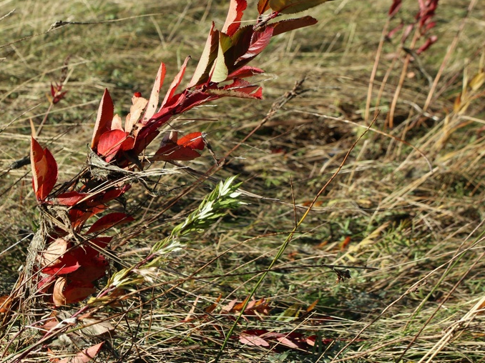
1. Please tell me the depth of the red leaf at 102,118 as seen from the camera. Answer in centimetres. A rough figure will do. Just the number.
70
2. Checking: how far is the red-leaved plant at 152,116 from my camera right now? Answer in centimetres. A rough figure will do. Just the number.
67
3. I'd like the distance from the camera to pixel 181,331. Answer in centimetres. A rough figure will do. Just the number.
83
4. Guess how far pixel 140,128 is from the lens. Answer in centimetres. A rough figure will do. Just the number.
67
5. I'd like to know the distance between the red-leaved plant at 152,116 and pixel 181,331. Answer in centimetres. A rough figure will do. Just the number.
26
